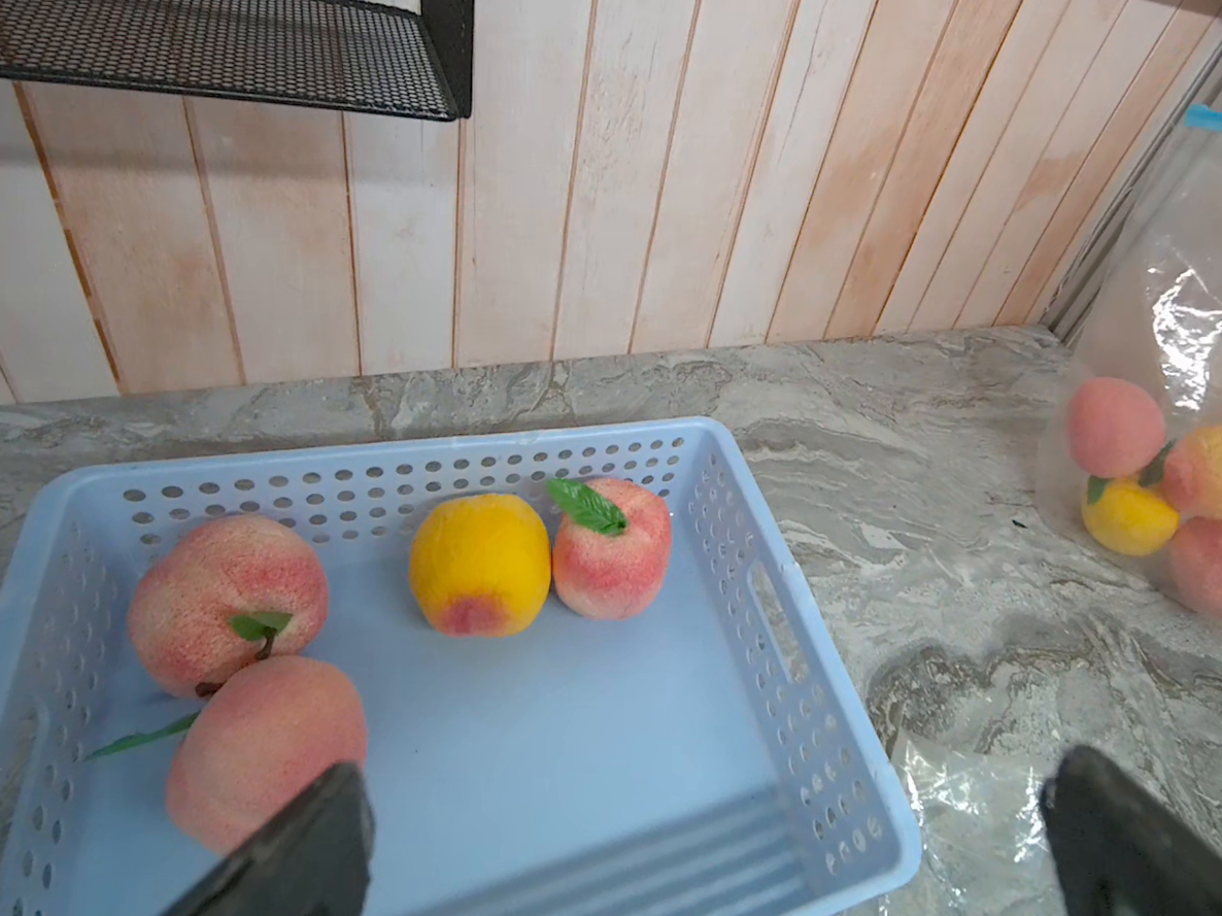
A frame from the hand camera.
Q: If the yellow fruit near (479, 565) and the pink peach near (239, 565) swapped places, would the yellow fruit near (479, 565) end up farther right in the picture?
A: no
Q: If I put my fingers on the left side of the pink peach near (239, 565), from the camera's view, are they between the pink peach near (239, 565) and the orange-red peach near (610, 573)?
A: no
